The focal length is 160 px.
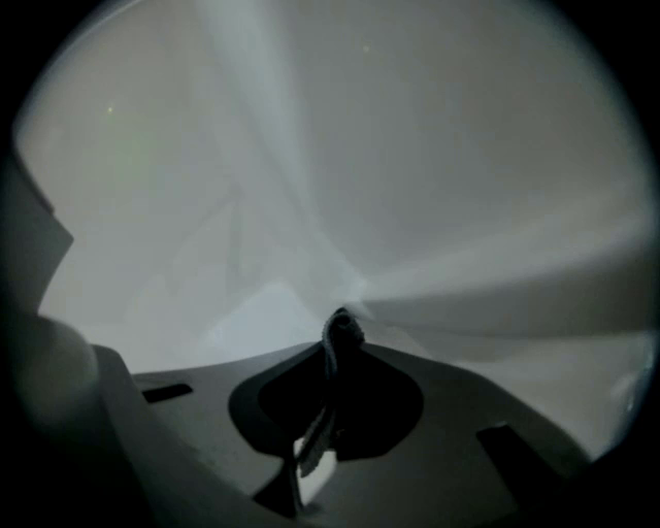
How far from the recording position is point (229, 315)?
10.4cm

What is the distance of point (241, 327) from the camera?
10.3cm

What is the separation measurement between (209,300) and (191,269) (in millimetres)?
32

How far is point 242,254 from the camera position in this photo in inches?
4.53

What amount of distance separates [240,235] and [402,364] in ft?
0.47

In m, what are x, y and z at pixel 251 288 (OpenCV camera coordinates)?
(-0.061, 0.019, 0.111)

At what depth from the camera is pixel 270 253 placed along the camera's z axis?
11.9 cm

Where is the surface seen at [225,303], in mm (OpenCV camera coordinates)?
(-82, 32, 105)

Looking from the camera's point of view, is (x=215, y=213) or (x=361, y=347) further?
(x=215, y=213)

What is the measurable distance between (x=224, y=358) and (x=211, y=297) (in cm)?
4.9

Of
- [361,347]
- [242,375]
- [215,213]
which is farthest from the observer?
[215,213]

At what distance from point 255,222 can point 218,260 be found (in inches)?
1.73

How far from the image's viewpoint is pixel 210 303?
0.338 ft

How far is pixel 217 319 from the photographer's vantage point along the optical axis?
0.334 feet

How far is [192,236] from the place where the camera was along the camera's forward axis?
0.352ft

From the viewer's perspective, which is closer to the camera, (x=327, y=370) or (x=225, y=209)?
(x=327, y=370)

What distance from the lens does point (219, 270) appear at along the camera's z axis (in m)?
0.11
